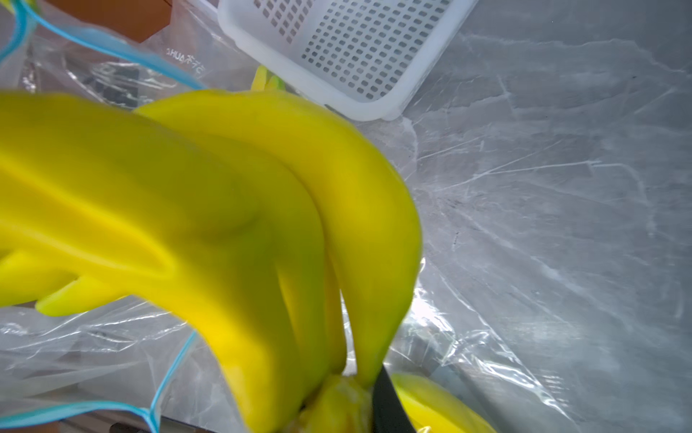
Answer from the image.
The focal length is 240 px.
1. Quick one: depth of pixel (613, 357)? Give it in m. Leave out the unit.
0.202
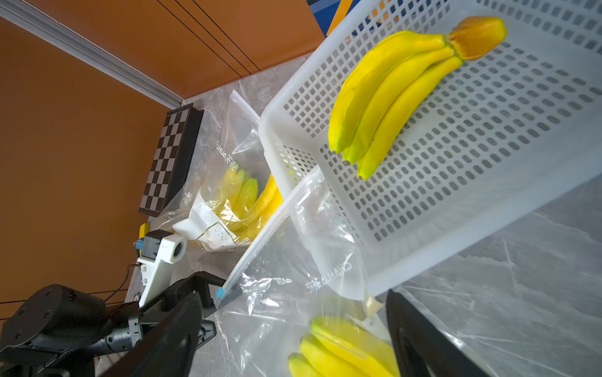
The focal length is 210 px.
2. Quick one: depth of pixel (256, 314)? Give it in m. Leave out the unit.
0.362
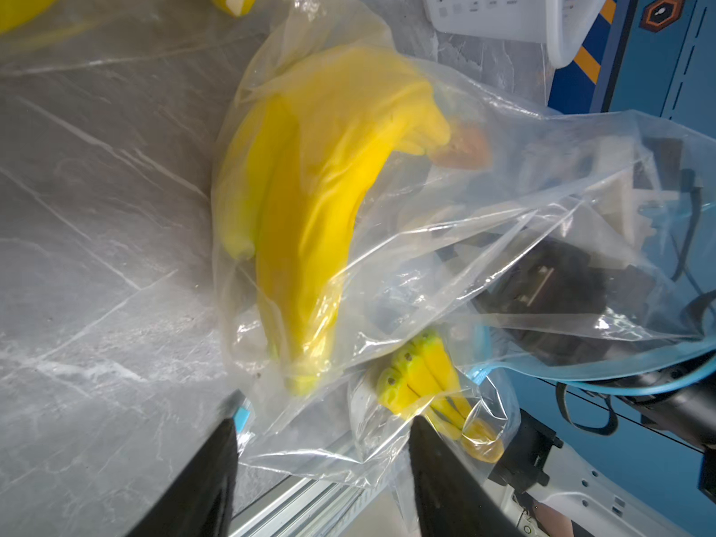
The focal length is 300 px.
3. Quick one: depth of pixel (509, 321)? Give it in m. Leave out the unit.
0.202
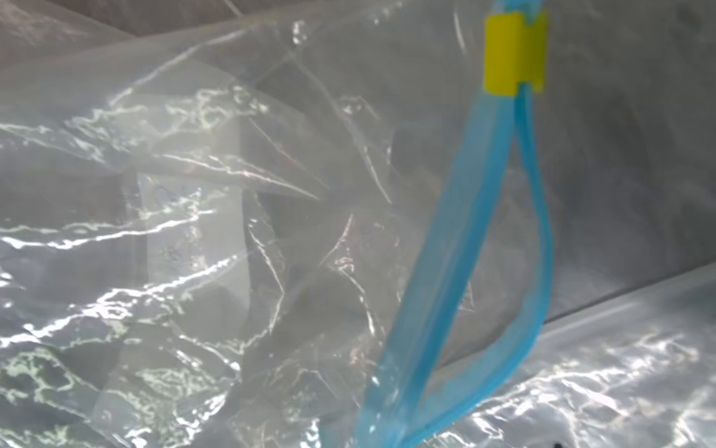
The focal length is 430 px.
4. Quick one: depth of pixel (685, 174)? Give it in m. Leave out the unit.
0.115
